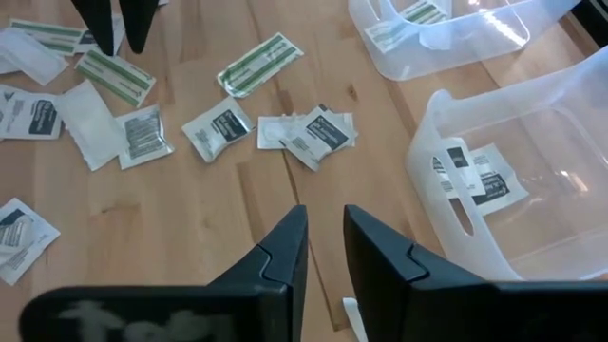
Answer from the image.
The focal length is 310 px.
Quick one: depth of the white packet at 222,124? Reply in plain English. The depth is 0.294 metres.
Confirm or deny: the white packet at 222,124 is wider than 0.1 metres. no
